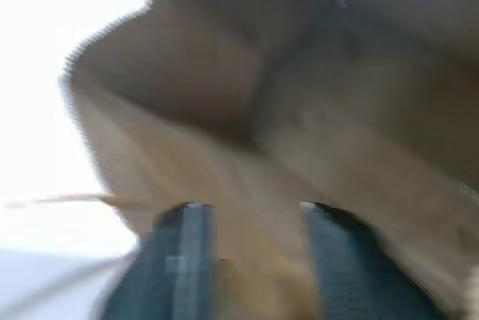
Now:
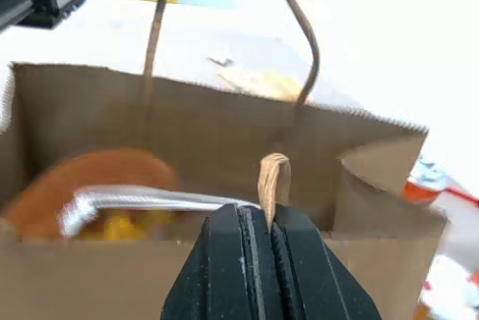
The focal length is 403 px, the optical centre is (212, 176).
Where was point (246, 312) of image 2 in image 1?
on the gripper
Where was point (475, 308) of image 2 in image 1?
out of view
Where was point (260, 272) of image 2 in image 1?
on the gripper
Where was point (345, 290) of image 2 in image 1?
on the gripper
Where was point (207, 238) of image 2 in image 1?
on the gripper
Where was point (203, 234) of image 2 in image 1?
on the gripper
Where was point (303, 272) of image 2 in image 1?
on the gripper
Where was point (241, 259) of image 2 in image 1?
on the gripper
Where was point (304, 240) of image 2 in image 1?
on the gripper
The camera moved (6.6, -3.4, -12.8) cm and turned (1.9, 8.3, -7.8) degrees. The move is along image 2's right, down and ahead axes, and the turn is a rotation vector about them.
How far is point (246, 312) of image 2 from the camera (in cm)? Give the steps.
In image 1: it moves with the camera, so can't triangulate
Estimated depth ≈ 5.9 cm
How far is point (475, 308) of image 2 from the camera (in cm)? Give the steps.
In image 1: out of view, so can't triangulate
Estimated depth ≈ 32.5 cm
